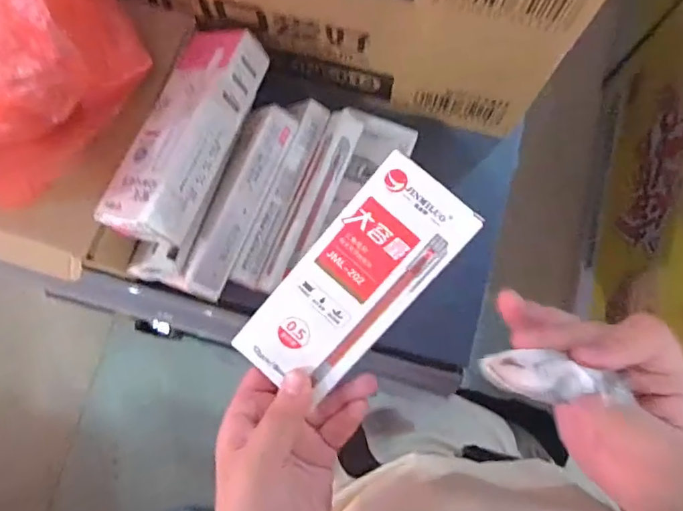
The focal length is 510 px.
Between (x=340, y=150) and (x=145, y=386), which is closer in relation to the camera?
(x=340, y=150)

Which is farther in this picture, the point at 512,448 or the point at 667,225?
the point at 667,225

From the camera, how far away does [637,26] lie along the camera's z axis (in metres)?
1.405

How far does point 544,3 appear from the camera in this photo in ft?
0.903

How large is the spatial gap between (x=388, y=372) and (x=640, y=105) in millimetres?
1198

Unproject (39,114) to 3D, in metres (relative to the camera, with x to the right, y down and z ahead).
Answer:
(-0.180, -0.085, 0.305)

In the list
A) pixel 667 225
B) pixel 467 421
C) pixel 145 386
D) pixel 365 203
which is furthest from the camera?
pixel 145 386

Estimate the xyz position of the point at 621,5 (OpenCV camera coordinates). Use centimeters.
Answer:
(79.6, -71.4, 142.2)

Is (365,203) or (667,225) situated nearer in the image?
(365,203)

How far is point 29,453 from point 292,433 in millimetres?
1751

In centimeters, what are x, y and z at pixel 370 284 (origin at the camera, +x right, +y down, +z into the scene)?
(1.6, 1.5, 28.1)

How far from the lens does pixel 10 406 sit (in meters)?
1.638

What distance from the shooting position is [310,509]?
11.63 inches

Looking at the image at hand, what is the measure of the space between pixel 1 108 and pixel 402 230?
0.238 metres

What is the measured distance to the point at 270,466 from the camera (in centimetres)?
27.6

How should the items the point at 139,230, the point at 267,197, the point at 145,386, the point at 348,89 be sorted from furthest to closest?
the point at 145,386 → the point at 348,89 → the point at 267,197 → the point at 139,230

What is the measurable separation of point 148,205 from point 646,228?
1.107 meters

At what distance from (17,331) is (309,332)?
5.570 feet

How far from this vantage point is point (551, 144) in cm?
173.6

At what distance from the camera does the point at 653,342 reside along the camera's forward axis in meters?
0.232

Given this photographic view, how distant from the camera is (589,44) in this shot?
1.534 m

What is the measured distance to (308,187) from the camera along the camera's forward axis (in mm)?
384

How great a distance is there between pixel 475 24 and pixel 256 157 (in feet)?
0.555
